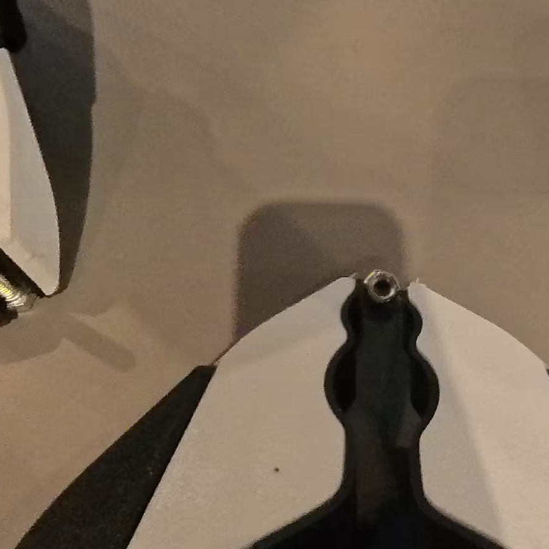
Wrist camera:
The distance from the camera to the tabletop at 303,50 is eighteen centimetres.
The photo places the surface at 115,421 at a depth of fourteen centimetres.
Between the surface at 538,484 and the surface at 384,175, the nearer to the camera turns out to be the surface at 538,484.
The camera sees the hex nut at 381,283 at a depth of fourteen centimetres.
